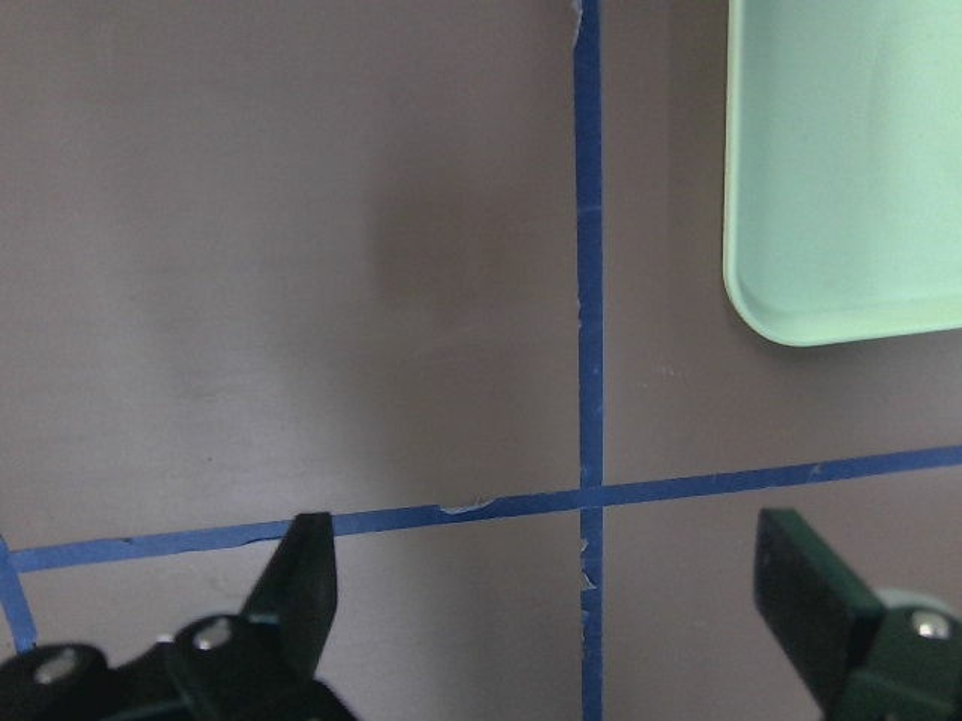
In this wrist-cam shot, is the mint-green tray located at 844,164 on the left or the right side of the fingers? right
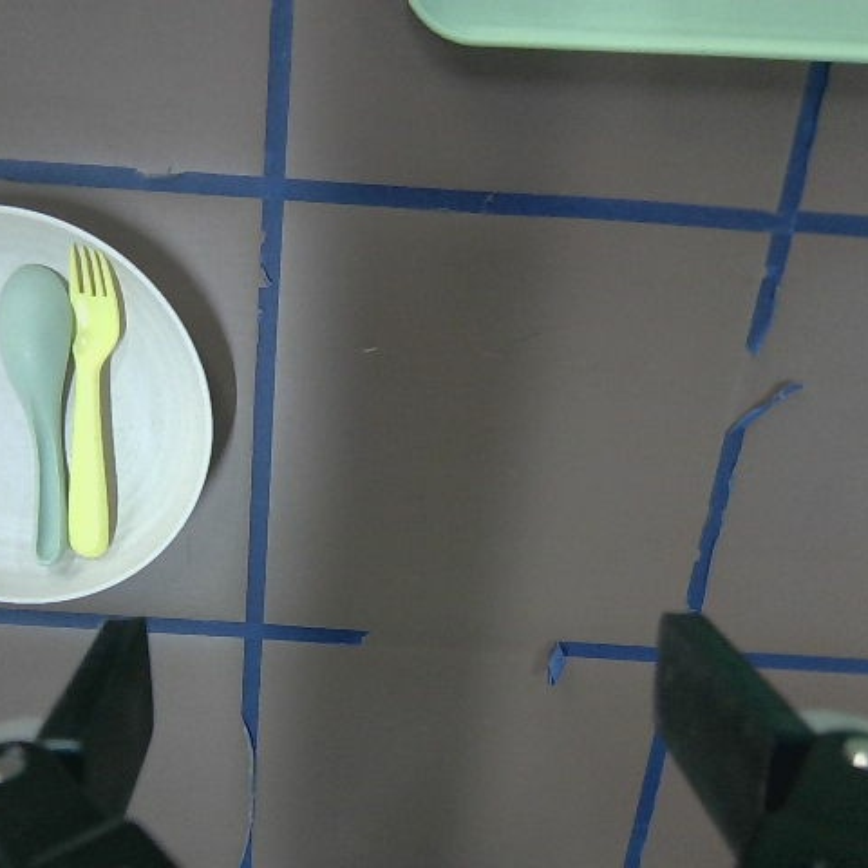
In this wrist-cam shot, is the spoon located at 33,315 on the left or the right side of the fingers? left
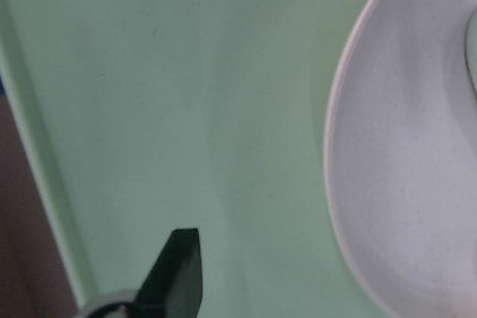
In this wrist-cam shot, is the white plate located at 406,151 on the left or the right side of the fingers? right
